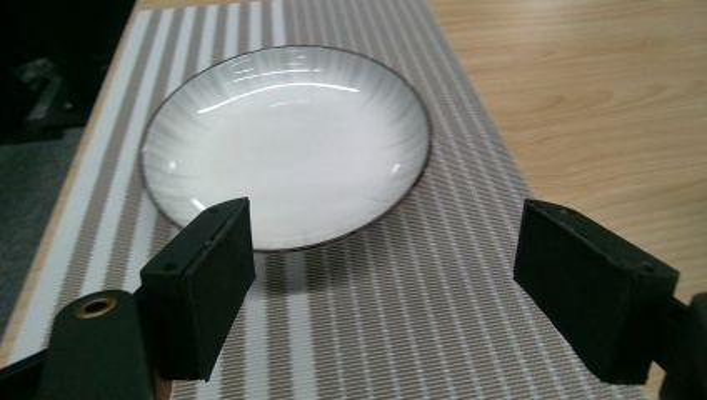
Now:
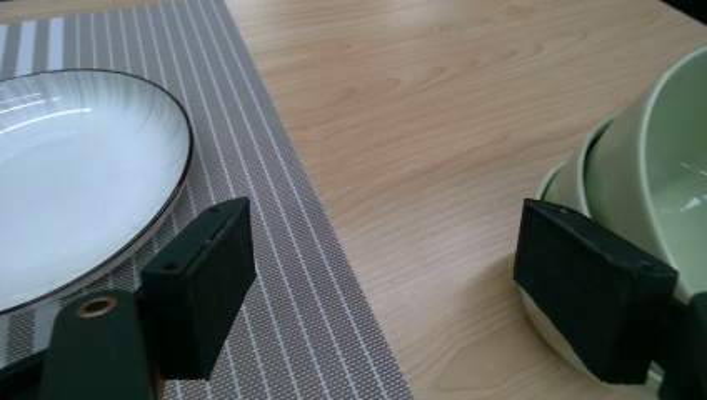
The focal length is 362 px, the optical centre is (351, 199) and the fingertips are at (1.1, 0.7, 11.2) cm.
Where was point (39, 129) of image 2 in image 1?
[277, 95]
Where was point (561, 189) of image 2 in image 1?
out of view
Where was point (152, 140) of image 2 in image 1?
[375, 119]
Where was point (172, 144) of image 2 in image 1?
[397, 125]
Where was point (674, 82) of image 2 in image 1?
out of view
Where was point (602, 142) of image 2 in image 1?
out of view
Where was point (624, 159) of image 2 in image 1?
out of view
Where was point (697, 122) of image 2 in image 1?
out of view
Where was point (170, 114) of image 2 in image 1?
[399, 97]
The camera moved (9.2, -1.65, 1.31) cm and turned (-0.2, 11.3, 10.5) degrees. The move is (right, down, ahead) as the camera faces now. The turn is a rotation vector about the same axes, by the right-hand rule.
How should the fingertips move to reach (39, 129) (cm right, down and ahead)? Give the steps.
Match in image 1: (277, 95)
Lens distortion: small
Without the rotation = (277, 95) rotated by (0.2, -11.3, -10.5) degrees = (179, 110)
Parallax in x = 179 - 39 = 140 px
Pixels from centre = 179 - 351 = -172 px
Depth = (focal length * move right - pixels from centre * move ahead) / parallax = (362 * 9.2 - (-172) * 1.31) / 140 = (3330.4 - (-225.32)) / 140 = 3555.72 / 140 = 25.4 cm
Right of the camera ≈ -22.2 cm
Down from the camera ≈ -5.0 cm
From the fingertips = (right, down, depth) - fingertips = (-22.2, -5.0, 25.4) - (1.1, 0.7, 11.2) = (-23.3, -5.7, 14.2) cm
If I closed now, would that point be between the fingertips? no
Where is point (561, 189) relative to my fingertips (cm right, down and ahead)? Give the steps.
Match in image 1: out of view, so can't triangulate
Depth ≈ 14.3 cm
Right of the camera = (x - centre x) * depth / focal length = (561 - 351) * 14.3 / 362 = 8.3 cm
Down from the camera = (y - centre y) * depth / focal length = (189 - 199) * 14.3 / 362 = -0.4 cm
From the fingertips = (right, down, depth) - fingertips = (8.3, -0.4, 14.3) - (1.1, 0.7, 11.2) = (7.2, -1.1, 3.1) cm
If I closed now, would that point be between the fingertips? no
